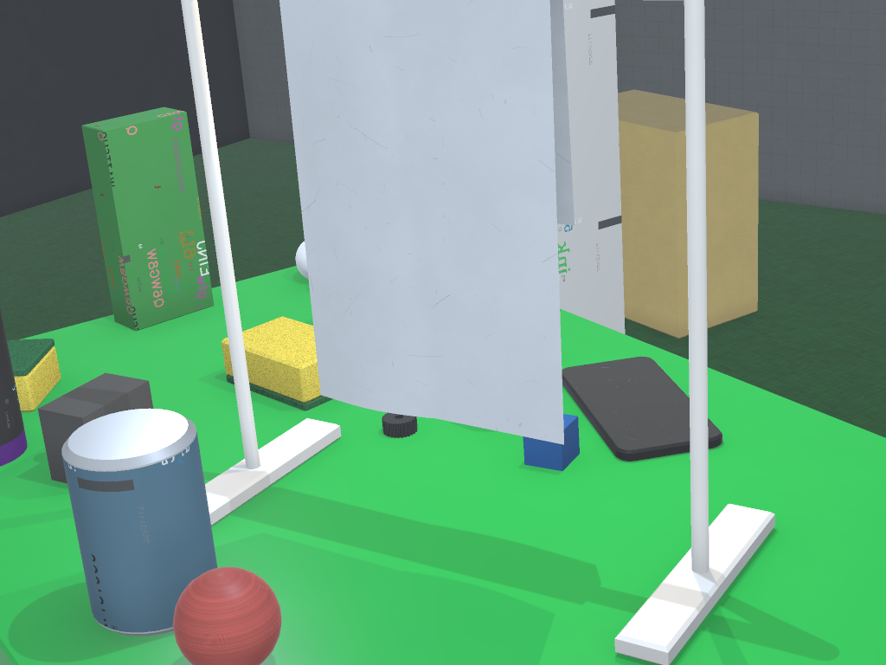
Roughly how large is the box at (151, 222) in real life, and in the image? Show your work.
Actual size ~ 18.6 cm
Edges: (133, 115), (168, 319)
Apparent size = sqrt((168 - 133)**2 + (319 - 115)**2) = 207 px
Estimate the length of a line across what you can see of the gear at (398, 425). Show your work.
Actual size ~ 2.4 cm
Edges: (382, 425), (416, 425)
Apparent size = 416 - 382 = 34 px
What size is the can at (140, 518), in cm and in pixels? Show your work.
Actual size ~ 12.6 cm
Edges: (124, 411), (158, 634)
Apparent size = sqrt((158 - 124)**2 + (634 - 411)**2) = 226 px
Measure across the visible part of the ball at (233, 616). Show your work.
Actual size ~ 5.5 cm
Edges: (174, 616), (280, 616)
Apparent size = 280 - 174 = 106 px
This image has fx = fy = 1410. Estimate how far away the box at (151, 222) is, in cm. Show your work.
Distance from the camera = focal length * actual size / apparent size = 1410 * 18.6 / 207 = 126.7 cm
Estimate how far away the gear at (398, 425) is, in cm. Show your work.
Distance from the camera = focal length * actual size / apparent size = 1410 * 2.4 / 34 = 99.5 cm
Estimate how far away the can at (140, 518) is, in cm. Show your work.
Distance from the camera = focal length * actual size / apparent size = 1410 * 12.6 / 226 = 78.6 cm
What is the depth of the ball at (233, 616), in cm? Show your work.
Distance from the camera = focal length * actual size / apparent size = 1410 * 5.5 / 106 = 73.2 cm
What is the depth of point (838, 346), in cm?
319.3
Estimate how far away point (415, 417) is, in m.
1.011
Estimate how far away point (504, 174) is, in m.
0.754
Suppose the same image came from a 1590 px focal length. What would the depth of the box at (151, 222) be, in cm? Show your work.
Distance from the camera = focal length * actual size / apparent size = 1590 * 18.6 / 207 = 142.9 cm
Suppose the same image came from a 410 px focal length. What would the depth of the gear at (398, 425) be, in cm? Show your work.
Distance from the camera = focal length * actual size / apparent size = 410 * 2.4 / 34 = 28.9 cm
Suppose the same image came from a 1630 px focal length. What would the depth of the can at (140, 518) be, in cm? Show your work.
Distance from the camera = focal length * actual size / apparent size = 1630 * 12.6 / 226 = 90.9 cm
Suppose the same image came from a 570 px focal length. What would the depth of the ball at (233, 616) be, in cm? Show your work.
Distance from the camera = focal length * actual size / apparent size = 570 * 5.5 / 106 = 29.6 cm
